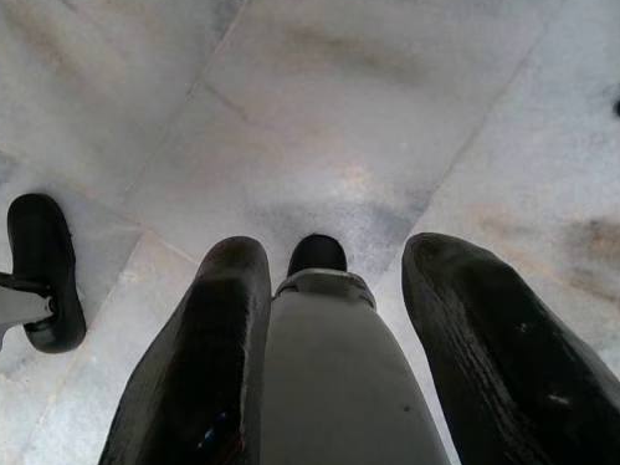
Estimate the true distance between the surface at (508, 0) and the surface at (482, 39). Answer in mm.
In the real scene, the surface at (508, 0) and the surface at (482, 39) are separated by 56 mm, point to point.
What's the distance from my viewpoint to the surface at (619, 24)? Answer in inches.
From the lens, the surface at (619, 24) is about 24 in away.
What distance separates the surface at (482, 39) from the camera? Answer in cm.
From the viewpoint of this photo, the surface at (482, 39) is 60 cm away.
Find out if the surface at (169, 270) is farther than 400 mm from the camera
Yes
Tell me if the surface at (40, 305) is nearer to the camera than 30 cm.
No
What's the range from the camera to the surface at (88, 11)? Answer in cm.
In this image, the depth of the surface at (88, 11) is roughly 59 cm.
